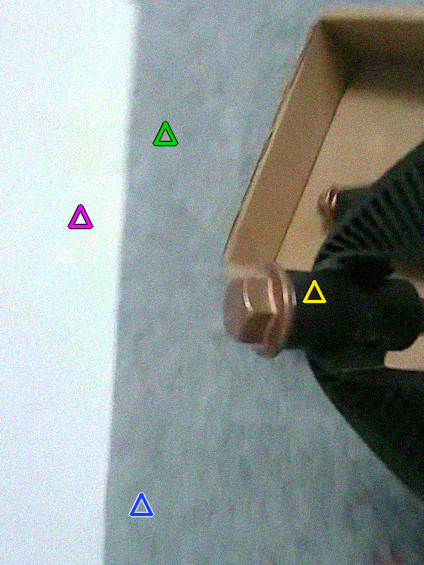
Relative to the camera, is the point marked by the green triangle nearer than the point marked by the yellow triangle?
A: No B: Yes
A
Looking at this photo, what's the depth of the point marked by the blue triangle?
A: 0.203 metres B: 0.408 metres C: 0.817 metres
B
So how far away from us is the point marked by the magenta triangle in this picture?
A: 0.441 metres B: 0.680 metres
A
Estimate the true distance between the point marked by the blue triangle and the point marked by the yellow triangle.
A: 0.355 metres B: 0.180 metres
A
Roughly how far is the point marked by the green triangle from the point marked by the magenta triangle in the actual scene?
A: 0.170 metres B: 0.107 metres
B
